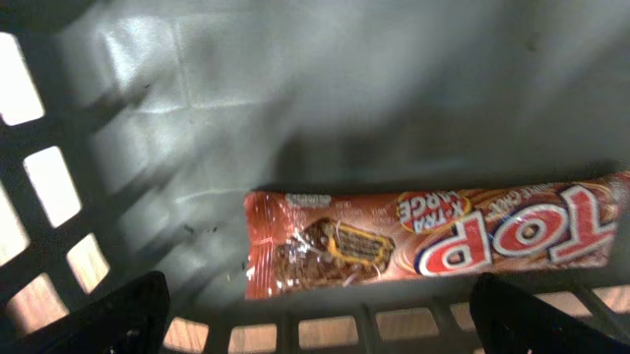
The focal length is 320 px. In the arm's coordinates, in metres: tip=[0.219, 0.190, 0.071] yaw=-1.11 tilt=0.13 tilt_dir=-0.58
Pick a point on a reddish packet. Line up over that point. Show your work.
Reddish packet: at (333, 240)
Going straight down, the gripper lands at: (304, 220)
Offset right in the image ≈ 0.013 m
Offset up in the image ≈ -0.008 m
Image right, in the arm's axes = (cos(yaw), sin(yaw)) = (cos(-1.11), sin(-1.11)) = (0.445, -0.896)
Image up, in the arm's axes = (-sin(yaw), cos(yaw)) = (0.896, 0.445)
Move = offset right * image right + offset up * image up = 0.013 * (0.445, -0.896) + (-0.008) * (0.896, 0.445) = (-0.001, -0.015) m
Goal = tip + move = (0.219, 0.190) + (-0.001, -0.015) = (0.218, 0.175) m
Distance to move = sqrt((-0.001)^2 + (-0.015)^2) = 0.015 m
Lined up already (within 0.02 m)? 0.015 < 0.02, so yes
